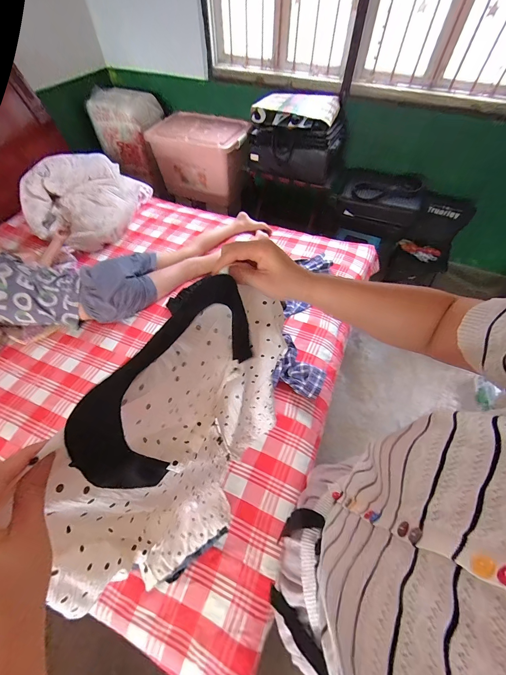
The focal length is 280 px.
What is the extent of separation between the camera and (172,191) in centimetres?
217.0

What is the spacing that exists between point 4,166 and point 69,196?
0.528 m

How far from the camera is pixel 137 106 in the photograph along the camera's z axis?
1.816m

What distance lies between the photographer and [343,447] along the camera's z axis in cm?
140.1

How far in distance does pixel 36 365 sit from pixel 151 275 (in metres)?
0.578

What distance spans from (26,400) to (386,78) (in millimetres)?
2454

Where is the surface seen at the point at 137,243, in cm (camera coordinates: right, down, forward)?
(-63.4, -51.6, 152.8)

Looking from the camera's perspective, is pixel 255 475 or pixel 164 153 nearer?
pixel 255 475

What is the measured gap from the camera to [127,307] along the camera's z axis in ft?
3.956

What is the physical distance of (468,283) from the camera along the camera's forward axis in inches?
70.43

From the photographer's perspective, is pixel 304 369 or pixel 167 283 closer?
pixel 304 369

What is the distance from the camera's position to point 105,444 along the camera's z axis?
9.79 inches

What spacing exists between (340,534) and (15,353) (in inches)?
53.03

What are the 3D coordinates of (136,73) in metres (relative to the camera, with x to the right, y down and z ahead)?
(-0.813, -1.845, 1.942)

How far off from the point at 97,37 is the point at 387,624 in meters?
2.975

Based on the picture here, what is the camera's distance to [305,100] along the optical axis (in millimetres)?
1647

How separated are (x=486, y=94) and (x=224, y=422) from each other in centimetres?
211.7

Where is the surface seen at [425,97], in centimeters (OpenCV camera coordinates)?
(96.9, -134.9, 156.2)

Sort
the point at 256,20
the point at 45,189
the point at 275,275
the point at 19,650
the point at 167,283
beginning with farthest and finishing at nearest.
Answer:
the point at 256,20 > the point at 45,189 > the point at 167,283 > the point at 275,275 > the point at 19,650

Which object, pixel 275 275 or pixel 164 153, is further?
pixel 164 153

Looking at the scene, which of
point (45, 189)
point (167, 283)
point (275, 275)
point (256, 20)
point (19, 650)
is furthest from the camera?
point (256, 20)

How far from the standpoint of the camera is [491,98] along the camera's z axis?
4.701ft

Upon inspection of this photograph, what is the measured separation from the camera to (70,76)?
1948mm
